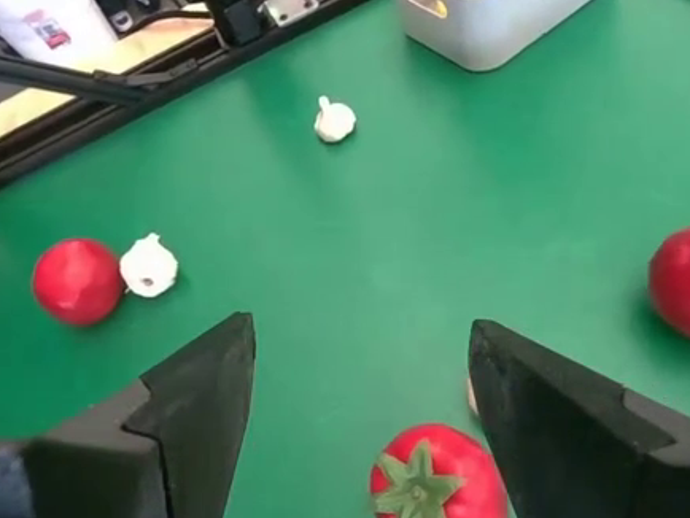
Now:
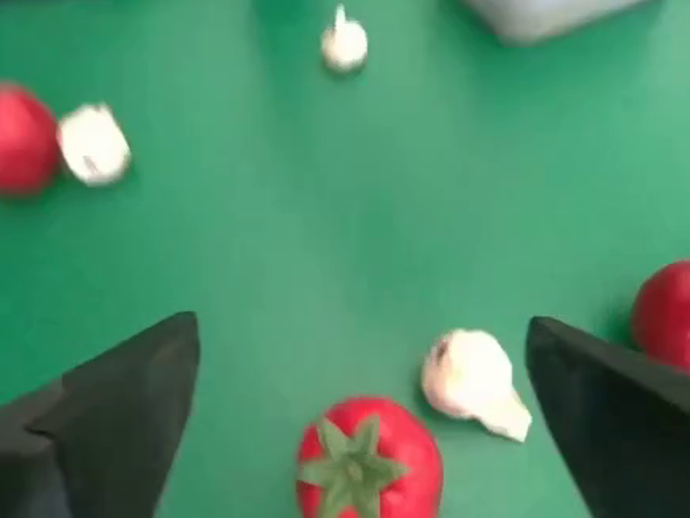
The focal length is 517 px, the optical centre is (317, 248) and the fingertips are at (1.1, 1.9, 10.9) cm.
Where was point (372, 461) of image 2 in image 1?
[431, 481]
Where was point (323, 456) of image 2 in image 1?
[390, 487]
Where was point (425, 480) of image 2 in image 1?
[483, 487]
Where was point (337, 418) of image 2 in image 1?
[395, 451]
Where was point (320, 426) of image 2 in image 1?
[381, 462]
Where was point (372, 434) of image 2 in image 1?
[426, 458]
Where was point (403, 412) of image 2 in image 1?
[452, 431]
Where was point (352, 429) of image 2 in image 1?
[409, 458]
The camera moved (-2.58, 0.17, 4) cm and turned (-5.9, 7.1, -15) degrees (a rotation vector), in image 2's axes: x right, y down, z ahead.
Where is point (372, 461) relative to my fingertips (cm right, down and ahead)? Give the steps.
Match in image 1: (431, 481)
Lens distortion: small
Without the rotation = (431, 481) rotated by (5.9, -7.1, 15) degrees = (309, 430)
Parallax in x = 309 − 372 = -63 px
Pixels from centre = 309 − 317 = -8 px
Depth = (focal length × move right − pixels from centre × move ahead) / parallax = (517 × (-2.58) − (-8) × 4) / (-63) = (-1333.86 − (-32)) / (-63) = -1301.86 / (-63) = 20.7 cm
Right of the camera = (x − centre x) × depth / focal length = (372 − 317) × 20.7 / 517 = 2.2 cm
Down from the camera = (y − centre y) × depth / focal length = (461 − 248) × 20.7 / 517 = 8.5 cm
From the fingertips = (right, down, depth) − fingertips = (2.2, 8.5, 20.7) − (1.1, 1.9, 10.9) = (1.1, 6.6, 9.8) cm
Between the fingers? no
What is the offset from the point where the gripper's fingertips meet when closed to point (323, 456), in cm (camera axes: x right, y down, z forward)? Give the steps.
Match in image 1: (390, 487)
Lens distortion: small
Without the rotation = (390, 487) rotated by (5.9, -7.1, 15) degrees = (270, 427)
Parallax in x = 270 − 323 = -53 px
Pixels from centre = 270 − 317 = -47 px
Depth = (focal length × move right − pixels from centre × move ahead) / parallax = (517 × (-2.58) − (-47) × 4) / (-53) = (-1333.86 − (-188)) / (-53) = -1145.86 / (-53) = 21.6 cm
Right of the camera = (x − centre x) × depth / focal length = (323 − 317) × 21.6 / 517 = 0.3 cm
Down from the camera = (y − centre y) × depth / focal length = (456 − 248) × 21.6 / 517 = 8.7 cm
From the fingertips = (right, down, depth) − fingertips = (0.3, 8.7, 21.6) − (1.1, 1.9, 10.9) = (-0.8, 6.8, 10.7) cm
Between the fingers? no
